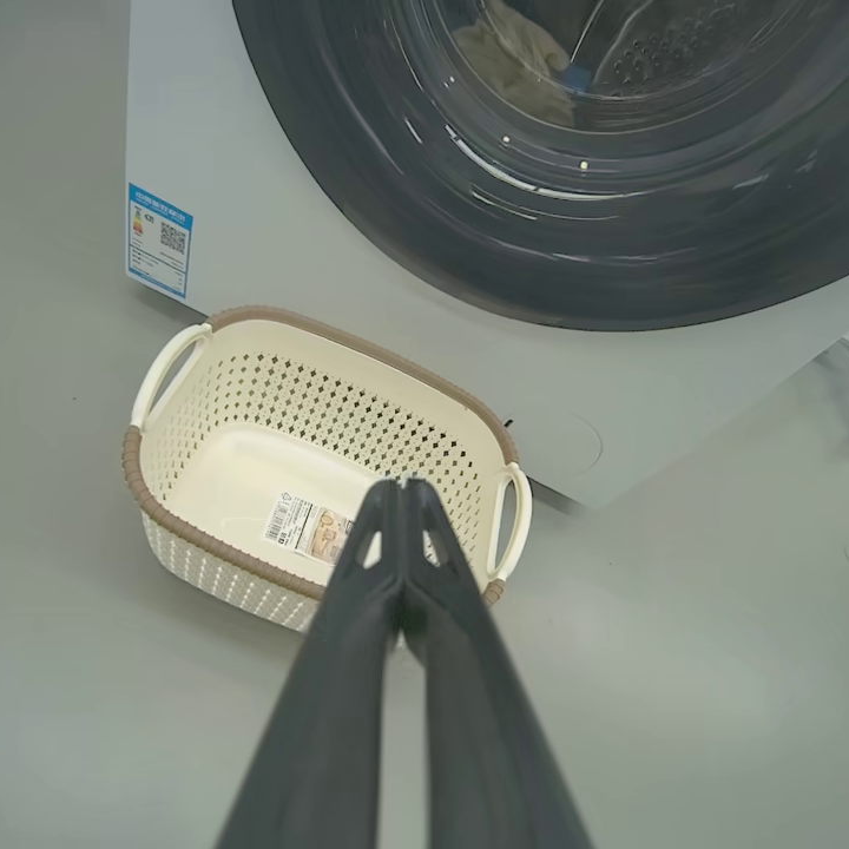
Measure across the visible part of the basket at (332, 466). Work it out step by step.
Real span ≈ 24.0 cm
Opposite edges: (267, 618), (382, 350)
Span in the image = sqrt((382 - 267)^2 + (618 - 350)^2) = 292 px
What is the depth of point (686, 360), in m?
0.481
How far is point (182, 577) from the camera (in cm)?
44.5
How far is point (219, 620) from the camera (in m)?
0.472
